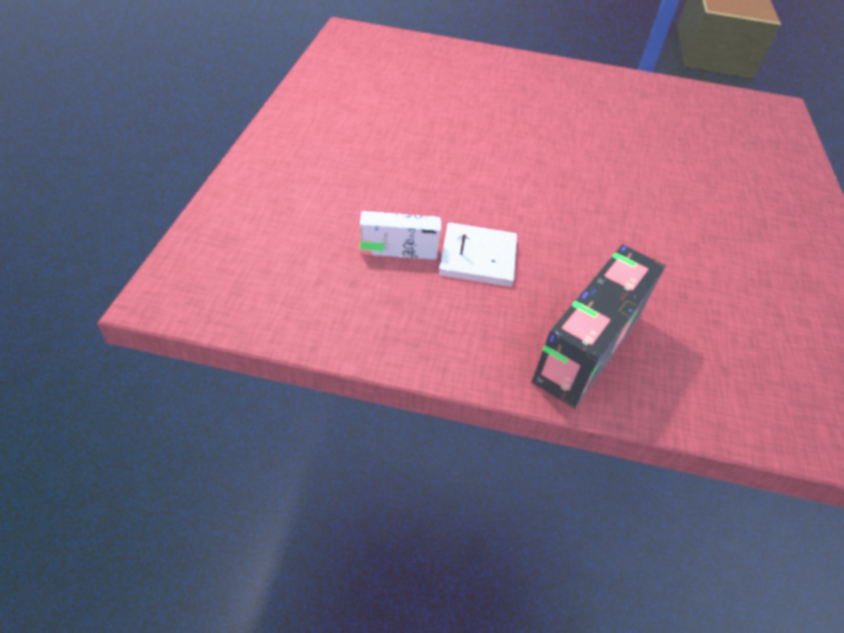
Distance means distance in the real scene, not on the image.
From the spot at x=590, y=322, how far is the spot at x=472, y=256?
0.163 meters

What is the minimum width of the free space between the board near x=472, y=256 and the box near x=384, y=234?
0.005 meters

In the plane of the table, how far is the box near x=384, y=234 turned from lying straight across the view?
1 degree

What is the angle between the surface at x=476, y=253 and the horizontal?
0 degrees

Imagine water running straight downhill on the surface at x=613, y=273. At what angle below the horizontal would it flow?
0 degrees

